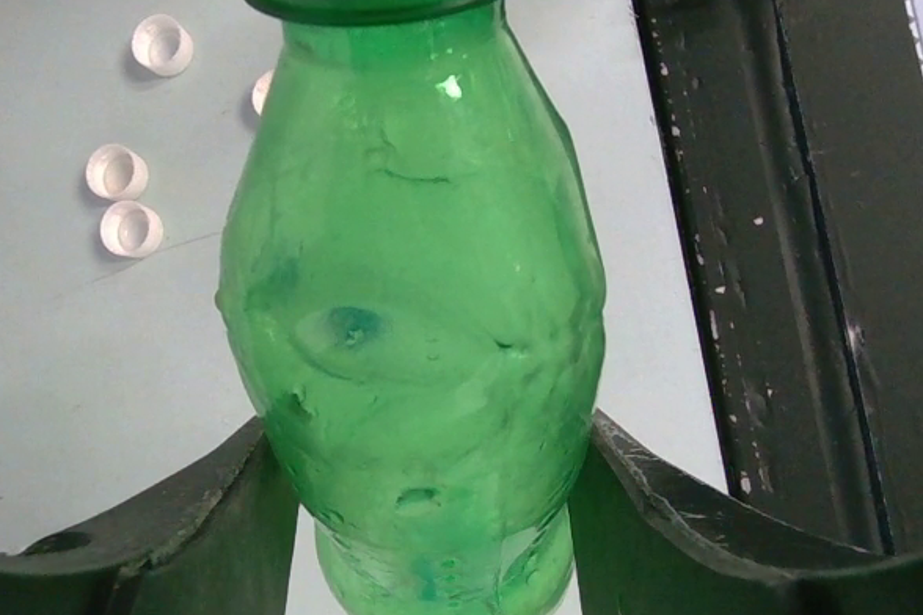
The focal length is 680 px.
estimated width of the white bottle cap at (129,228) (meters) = 0.036
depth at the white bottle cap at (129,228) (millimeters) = 382
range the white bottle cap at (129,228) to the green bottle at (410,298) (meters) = 0.352
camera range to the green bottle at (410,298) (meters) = 0.083
